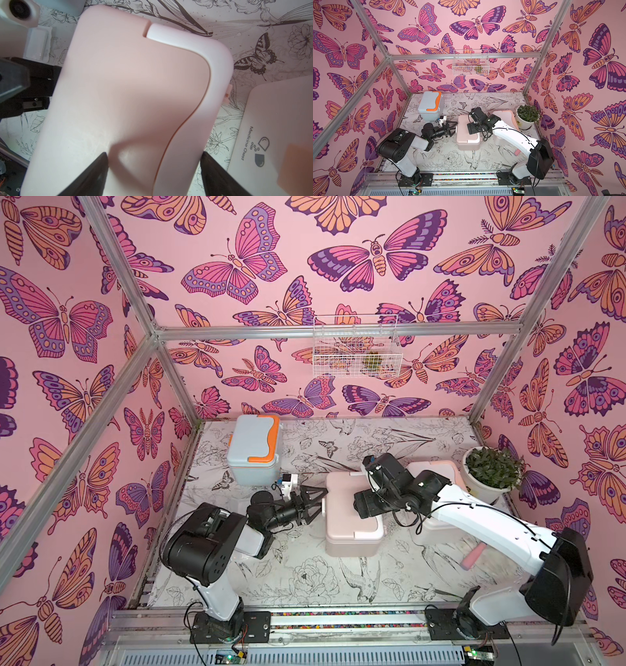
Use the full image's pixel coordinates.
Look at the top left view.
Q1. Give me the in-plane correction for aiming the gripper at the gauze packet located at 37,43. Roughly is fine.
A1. Left by 313 mm; up by 72 mm

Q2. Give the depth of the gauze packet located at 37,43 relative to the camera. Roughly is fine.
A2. 295 mm

